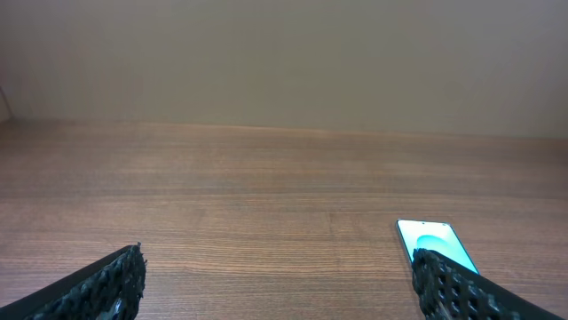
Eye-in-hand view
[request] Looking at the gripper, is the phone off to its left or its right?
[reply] Right.
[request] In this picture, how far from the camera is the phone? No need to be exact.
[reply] 35 cm.
